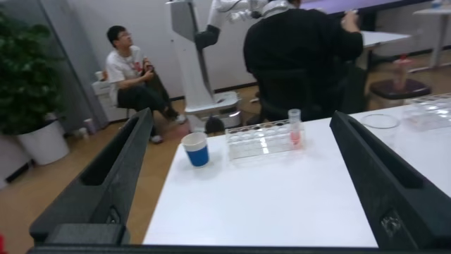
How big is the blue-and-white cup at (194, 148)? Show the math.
True span ≈ 10.3 cm
Edge pixels: (193, 133), (196, 166)
Apparent span = √((196 - 193)² + (166 - 133)²) = 33 px
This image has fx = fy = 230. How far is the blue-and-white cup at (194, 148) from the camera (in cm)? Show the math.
Distance from the camera = focal length × true span / apparent span = 230 × 10.3 / 33 = 71.8 cm
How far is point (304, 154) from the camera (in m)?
0.673
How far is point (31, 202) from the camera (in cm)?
193.8
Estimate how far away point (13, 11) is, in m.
2.537
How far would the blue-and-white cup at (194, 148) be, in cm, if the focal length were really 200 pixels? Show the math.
Distance from the camera = focal length × true span / apparent span = 200 × 10.3 / 33 = 62.4 cm
